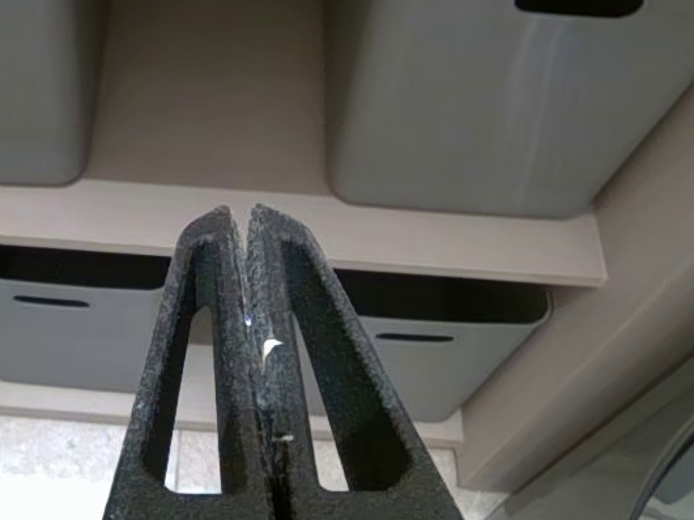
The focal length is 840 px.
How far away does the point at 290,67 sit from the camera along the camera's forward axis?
2.828 ft

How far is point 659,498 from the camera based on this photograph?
70.2 centimetres

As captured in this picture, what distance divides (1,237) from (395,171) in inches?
13.48

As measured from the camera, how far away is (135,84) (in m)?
0.812

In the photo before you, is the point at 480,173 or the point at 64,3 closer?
the point at 64,3

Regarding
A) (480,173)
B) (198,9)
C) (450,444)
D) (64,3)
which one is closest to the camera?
(64,3)

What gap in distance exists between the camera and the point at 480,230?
793mm

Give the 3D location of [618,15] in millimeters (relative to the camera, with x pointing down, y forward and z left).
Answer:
(-157, 583, -168)

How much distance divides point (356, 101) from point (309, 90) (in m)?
0.200

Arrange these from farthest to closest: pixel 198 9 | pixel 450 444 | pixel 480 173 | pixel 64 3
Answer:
pixel 450 444 > pixel 198 9 > pixel 480 173 > pixel 64 3

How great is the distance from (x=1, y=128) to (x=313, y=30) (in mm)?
372

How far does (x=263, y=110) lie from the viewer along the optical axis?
825 millimetres

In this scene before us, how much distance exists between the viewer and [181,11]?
2.881 ft

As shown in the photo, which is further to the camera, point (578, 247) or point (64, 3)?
point (578, 247)

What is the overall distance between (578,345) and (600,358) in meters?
0.035

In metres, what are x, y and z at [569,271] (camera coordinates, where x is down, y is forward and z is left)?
(0.009, 0.794, -0.188)

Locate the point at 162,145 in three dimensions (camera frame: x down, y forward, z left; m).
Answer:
(-0.109, 0.779, 0.174)

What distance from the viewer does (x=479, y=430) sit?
109.2 cm

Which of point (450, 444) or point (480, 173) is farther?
point (450, 444)

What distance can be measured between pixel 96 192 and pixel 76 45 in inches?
6.66

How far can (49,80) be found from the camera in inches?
23.70

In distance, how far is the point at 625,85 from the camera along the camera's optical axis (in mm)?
643

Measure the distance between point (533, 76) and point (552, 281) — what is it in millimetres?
227
